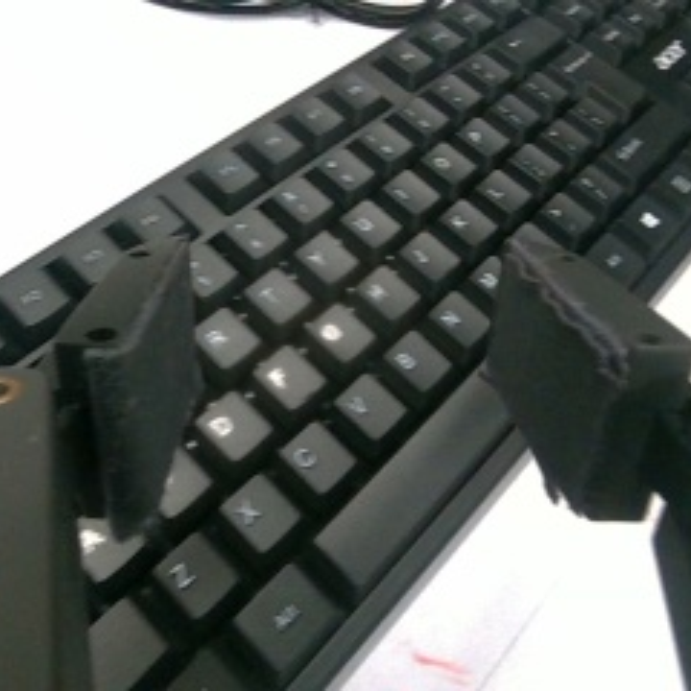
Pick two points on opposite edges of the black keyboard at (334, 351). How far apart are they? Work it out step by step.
Physical size ≈ 13.1 cm
Opposite edges: (210, 149), (449, 536)
Size in the image = sqrt((449 - 210)^2 + (536 - 149)^2) = 455 px
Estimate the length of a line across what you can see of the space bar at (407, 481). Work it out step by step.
Physical size ≈ 1.5 cm
Opposite edges: (388, 465), (438, 509)
Size in the image = sqrt((438 - 388)^2 + (509 - 465)^2) = 67 px
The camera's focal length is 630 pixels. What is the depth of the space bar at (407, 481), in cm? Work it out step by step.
Distance = focal length * physical size / size in the image = 630 * 1.5 / 67 = 14.1 cm
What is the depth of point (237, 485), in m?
0.15
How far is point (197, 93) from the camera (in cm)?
23.0
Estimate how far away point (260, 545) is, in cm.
13.7
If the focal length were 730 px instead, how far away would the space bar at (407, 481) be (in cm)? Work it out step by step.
Distance = focal length * physical size / size in the image = 730 * 1.5 / 67 = 16.3 cm
